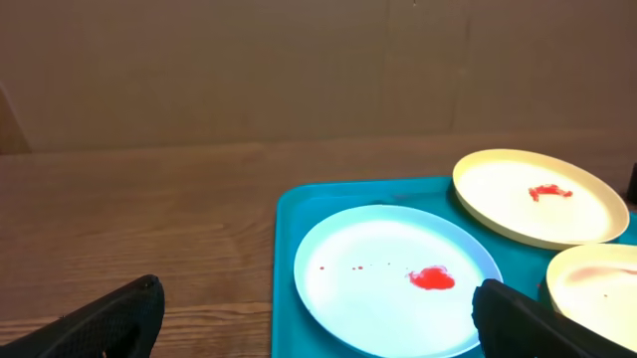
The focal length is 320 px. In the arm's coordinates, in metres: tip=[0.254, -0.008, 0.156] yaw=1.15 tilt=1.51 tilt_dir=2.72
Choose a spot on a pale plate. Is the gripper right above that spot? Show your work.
Pale plate: pixel (591, 274)
Spot straight below the gripper: below the image
Gap right in the image ≈ 0.258 m
Gap up in the image ≈ 0.154 m
Image right, in the arm's axes = (cos(yaw), sin(yaw)) = (cos(1.15), sin(1.15)) = (0.408, 0.913)
Image up, in the arm's axes = (-sin(yaw), cos(yaw)) = (-0.913, 0.408)
Move = gap right · image right + gap up · image up = 0.258 · (0.408, 0.913) + 0.154 · (-0.913, 0.408) = (-0.035, 0.298) m
Target = tip + move = (0.254, -0.008) + (-0.035, 0.298) = (0.219, 0.290) m
Distance to move = √((-0.035)² + 0.298²) = 0.300 m
Lined up (within 0.02 m)? 0.300 ≥ 0.02, so no
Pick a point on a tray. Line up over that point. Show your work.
Tray: pixel (302, 341)
Spot straight below the gripper: below the image
Gap right in the image ≈ -0.015 m
Gap up in the image ≈ 0.094 m
Image right, in the arm's axes = (cos(yaw), sin(yaw)) = (cos(1.15), sin(1.15)) = (0.408, 0.913)
Image up, in the arm's axes = (-sin(yaw), cos(yaw)) = (-0.913, 0.408)
Move = gap right · image right + gap up · image up = -0.015 · (0.408, 0.913) + 0.094 · (-0.913, 0.408) = (-0.092, 0.025) m
Target = tip + move = (0.254, -0.008) + (-0.092, 0.025) = (0.162, 0.017) m
Distance to move = √((-0.092)² + 0.025²) = 0.095 m
Already lined up (within 0.02 m)? 0.095 ≥ 0.02, so no
